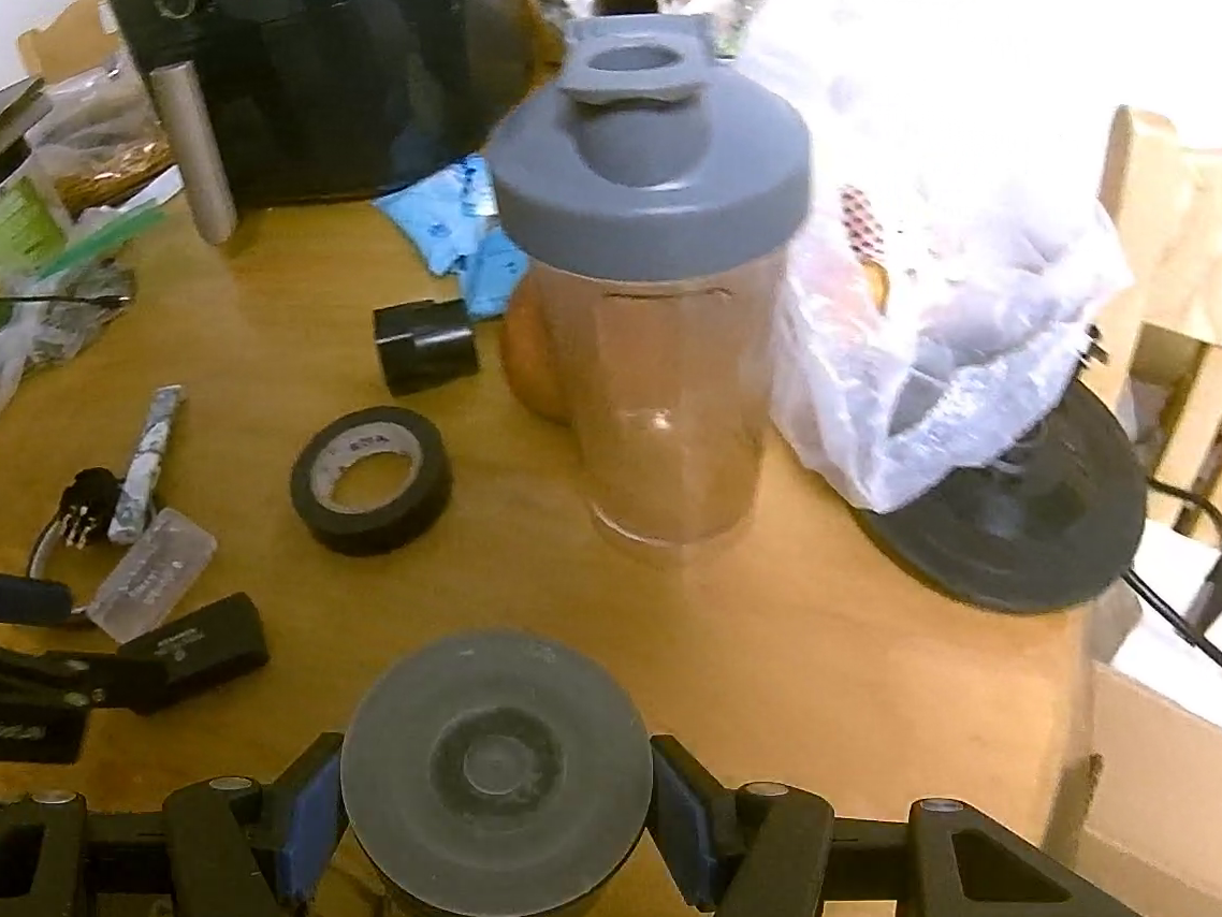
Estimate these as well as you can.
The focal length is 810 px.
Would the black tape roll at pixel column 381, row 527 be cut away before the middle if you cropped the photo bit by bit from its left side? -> yes
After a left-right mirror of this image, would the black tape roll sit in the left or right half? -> right
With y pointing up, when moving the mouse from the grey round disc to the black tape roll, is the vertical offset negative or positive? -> positive
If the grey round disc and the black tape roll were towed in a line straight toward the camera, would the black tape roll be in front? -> no
